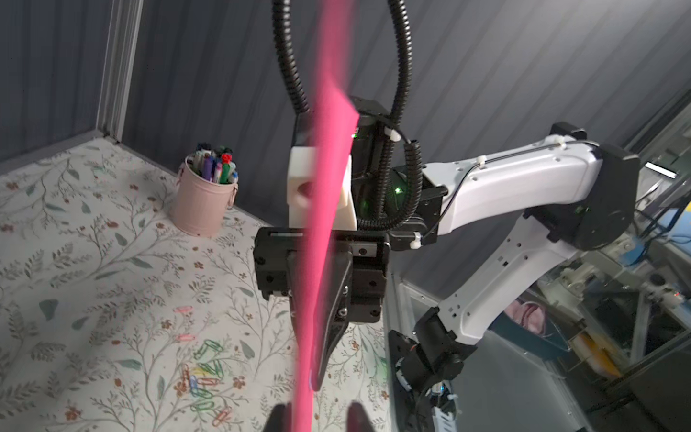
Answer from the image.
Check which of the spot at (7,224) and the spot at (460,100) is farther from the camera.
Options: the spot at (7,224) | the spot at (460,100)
the spot at (460,100)
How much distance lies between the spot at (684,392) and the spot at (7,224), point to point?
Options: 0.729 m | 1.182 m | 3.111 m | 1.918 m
3.111 m
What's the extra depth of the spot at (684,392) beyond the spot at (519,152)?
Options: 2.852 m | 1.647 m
1.647 m
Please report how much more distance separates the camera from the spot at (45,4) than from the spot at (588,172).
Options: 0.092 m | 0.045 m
0.092 m
